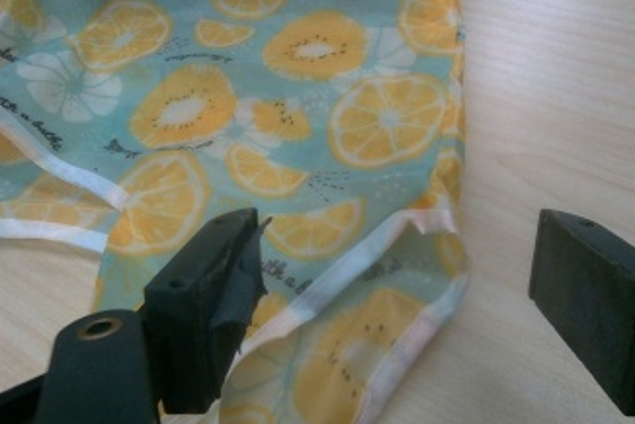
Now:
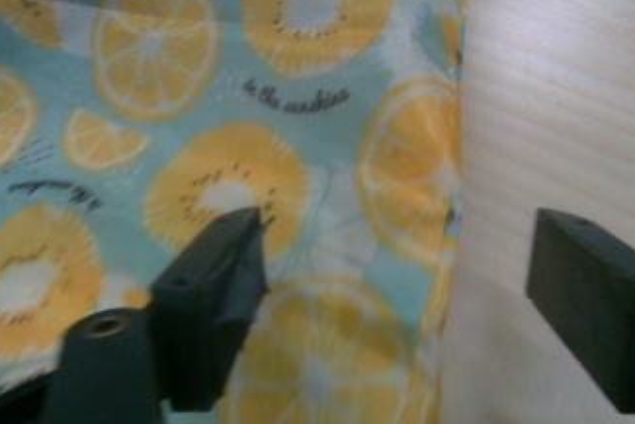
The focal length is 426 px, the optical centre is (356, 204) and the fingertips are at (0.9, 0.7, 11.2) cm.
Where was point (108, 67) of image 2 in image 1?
out of view
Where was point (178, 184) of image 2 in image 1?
[282, 47]
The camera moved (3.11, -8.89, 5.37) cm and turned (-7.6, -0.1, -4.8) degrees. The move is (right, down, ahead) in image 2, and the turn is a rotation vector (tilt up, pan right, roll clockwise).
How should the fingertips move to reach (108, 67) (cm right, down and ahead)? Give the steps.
Match in image 1: out of view, so can't triangulate
Estimated depth ≈ 16.4 cm
Right of the camera ≈ -9.7 cm
Down from the camera ≈ -5.3 cm
From the fingertips = (right, down, depth) - fingertips = (-9.7, -5.3, 16.4) - (0.9, 0.7, 11.2) = (-10.6, -6.0, 5.2) cm
Is that point where the fingertips would close? no
